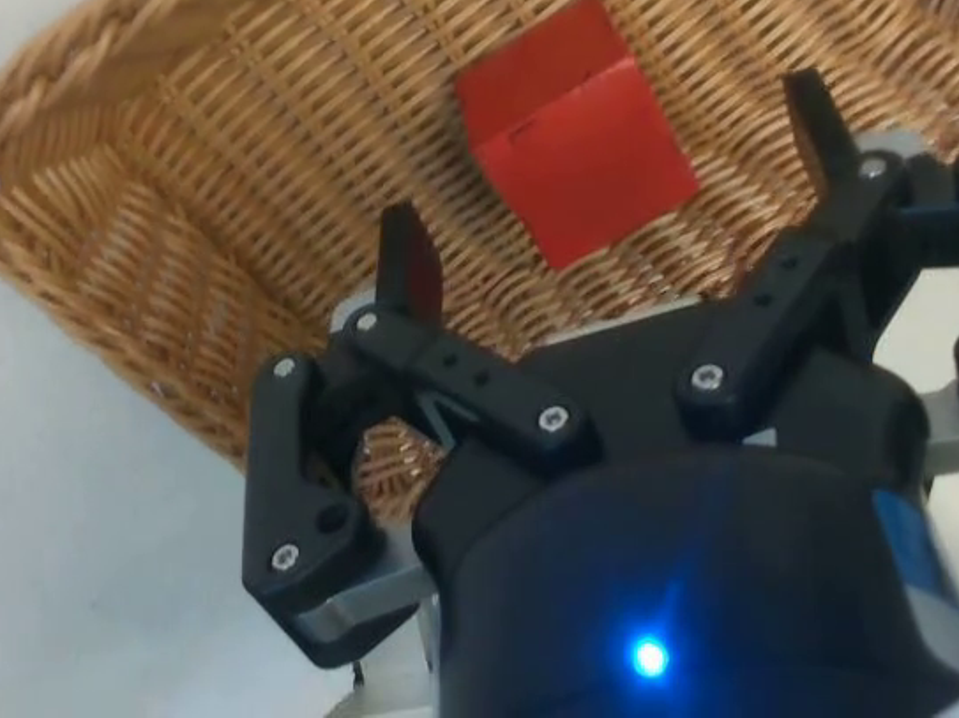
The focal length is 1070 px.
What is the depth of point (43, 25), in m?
0.327
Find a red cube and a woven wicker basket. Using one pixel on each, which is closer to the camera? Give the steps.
Red cube: at (571, 140), depth: about 29.7 cm
Woven wicker basket: at (182, 163), depth: about 34.1 cm
Compare the depths: 29.7 < 34.1
Closer to the camera: red cube
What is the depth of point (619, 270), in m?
0.364
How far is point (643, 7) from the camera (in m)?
0.329
